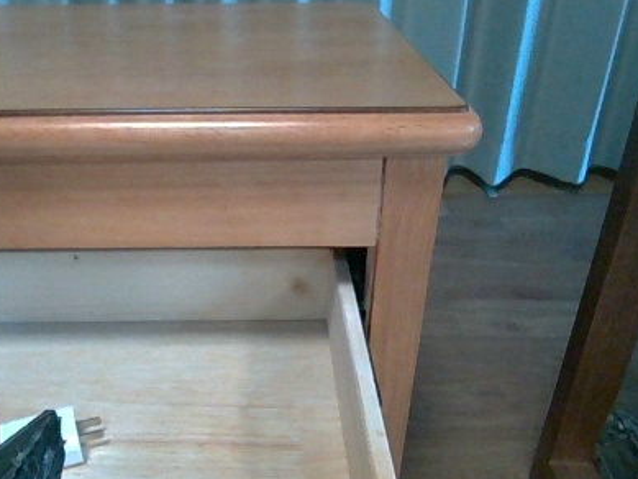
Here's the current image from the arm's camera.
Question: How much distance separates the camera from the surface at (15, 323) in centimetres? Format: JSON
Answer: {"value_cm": 50.5}

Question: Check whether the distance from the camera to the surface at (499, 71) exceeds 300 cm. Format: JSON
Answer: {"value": false}

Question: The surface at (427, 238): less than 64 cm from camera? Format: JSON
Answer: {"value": true}

